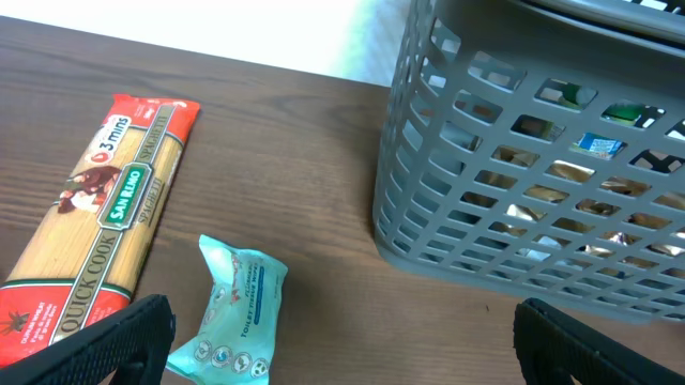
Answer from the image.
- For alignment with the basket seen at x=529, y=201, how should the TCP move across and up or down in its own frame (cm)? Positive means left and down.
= (-12.7, +3.7)
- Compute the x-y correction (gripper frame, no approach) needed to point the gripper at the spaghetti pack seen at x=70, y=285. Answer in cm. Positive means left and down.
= (+20.3, +10.0)
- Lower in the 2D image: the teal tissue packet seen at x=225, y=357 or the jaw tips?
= the teal tissue packet seen at x=225, y=357
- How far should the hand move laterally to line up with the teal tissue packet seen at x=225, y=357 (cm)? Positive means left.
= +8.2
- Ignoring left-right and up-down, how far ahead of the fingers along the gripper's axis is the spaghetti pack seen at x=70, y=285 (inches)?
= 5.0
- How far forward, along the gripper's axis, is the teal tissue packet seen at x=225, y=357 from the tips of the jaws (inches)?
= 3.6
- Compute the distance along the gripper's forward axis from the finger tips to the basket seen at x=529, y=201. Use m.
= 0.140
